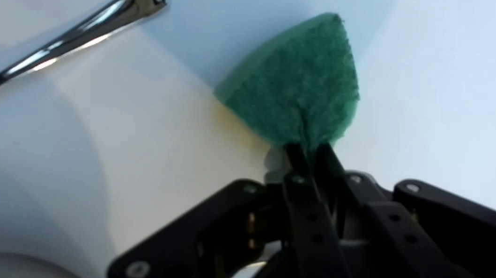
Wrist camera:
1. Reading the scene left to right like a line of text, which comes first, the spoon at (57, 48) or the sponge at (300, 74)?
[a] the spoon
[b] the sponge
[a]
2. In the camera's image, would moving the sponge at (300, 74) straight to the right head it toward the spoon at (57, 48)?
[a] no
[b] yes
[a]
